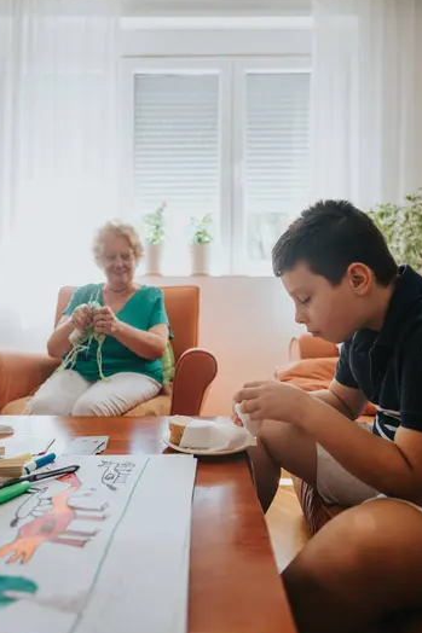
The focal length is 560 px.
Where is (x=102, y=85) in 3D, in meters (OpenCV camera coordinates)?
(-0.59, -1.25, 2.97)

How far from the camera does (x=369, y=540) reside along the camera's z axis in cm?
78

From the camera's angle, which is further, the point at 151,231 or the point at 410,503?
the point at 151,231

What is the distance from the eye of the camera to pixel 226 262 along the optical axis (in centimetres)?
325

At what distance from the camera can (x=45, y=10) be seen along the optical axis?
9.66ft

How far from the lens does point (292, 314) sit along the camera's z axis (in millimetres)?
3078

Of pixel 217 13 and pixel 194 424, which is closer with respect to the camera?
pixel 194 424

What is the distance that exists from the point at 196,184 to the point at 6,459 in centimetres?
251

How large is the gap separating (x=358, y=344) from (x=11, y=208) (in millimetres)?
2422

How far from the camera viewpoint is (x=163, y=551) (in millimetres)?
698

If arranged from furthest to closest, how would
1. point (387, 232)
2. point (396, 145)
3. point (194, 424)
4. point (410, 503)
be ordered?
point (396, 145), point (387, 232), point (194, 424), point (410, 503)

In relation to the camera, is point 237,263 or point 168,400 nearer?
point 168,400

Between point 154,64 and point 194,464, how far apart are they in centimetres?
277

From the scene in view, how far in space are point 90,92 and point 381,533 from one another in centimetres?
281

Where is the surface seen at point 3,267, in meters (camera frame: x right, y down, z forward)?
(-1.12, -0.26, 3.00)

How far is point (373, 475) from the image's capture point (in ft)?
2.83

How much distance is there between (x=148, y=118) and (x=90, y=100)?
38 centimetres

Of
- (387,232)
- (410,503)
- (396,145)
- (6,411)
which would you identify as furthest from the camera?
(396,145)

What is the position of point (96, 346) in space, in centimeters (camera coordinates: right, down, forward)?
(-45, 12, 221)

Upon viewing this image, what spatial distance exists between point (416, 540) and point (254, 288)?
2.31 metres

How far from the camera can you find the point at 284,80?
3.22 meters

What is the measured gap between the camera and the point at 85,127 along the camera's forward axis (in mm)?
2994

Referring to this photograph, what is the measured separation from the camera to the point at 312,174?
302cm
